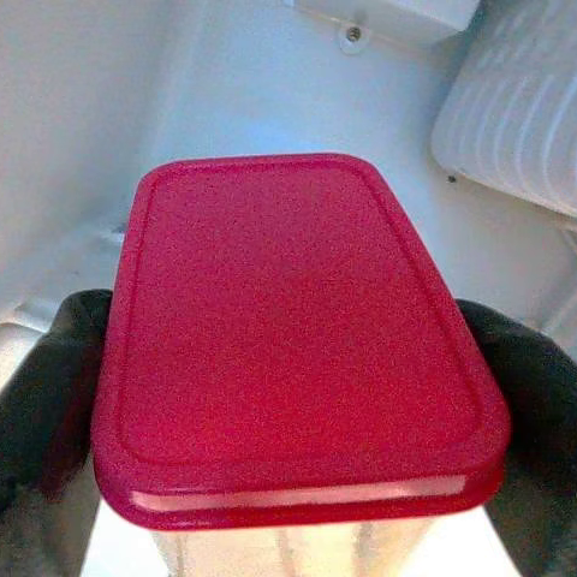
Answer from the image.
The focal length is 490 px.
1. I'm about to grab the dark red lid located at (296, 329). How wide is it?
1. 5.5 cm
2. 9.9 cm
1.
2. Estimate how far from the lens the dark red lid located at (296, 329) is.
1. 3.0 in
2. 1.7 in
1.
